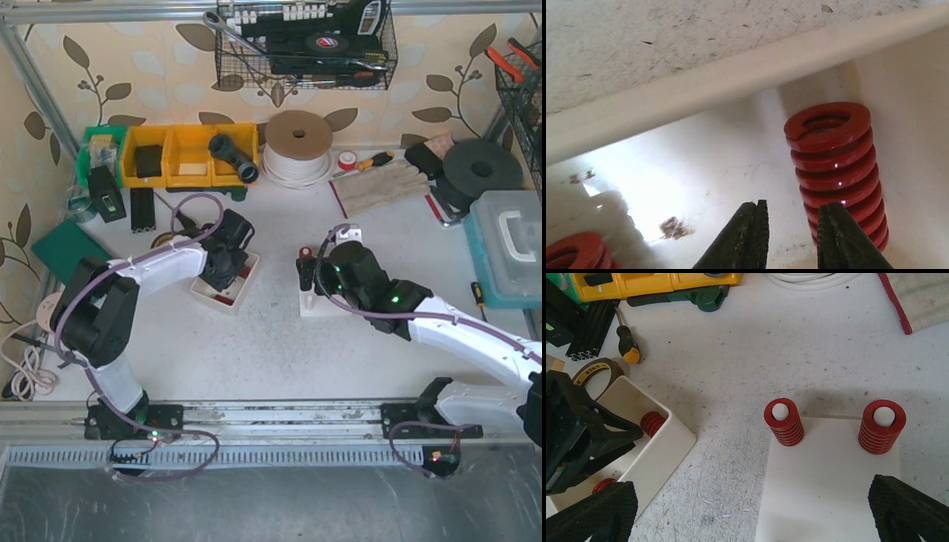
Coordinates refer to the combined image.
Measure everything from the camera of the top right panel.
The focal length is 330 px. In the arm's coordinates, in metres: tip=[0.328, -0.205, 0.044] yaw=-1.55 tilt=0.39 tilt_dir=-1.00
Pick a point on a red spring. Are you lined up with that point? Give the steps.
Red spring: pixel (835, 161)
Spot straight below the gripper: (768, 173)
Error right in the picture ≈ 0.014 m
Error up in the picture ≈ 0.015 m
Picture right, in the arm's axes = (cos(yaw), sin(yaw)) = (cos(-1.55), sin(-1.55)) = (0.021, -1.000)
Picture up, in the arm's axes = (-sin(yaw), cos(yaw)) = (1.000, 0.021)
Move = error right × picture right + error up × picture up = 0.014 × (0.021, -1.000) + 0.015 × (1.000, 0.021) = (0.015, -0.014) m
Goal = tip + move = (0.328, -0.205) + (0.015, -0.014) = (0.343, -0.219) m
Length of the move = √(0.015² + (-0.014)²) = 0.021 m
Lined up (within 0.02 m)? 0.021 ≥ 0.02, so no
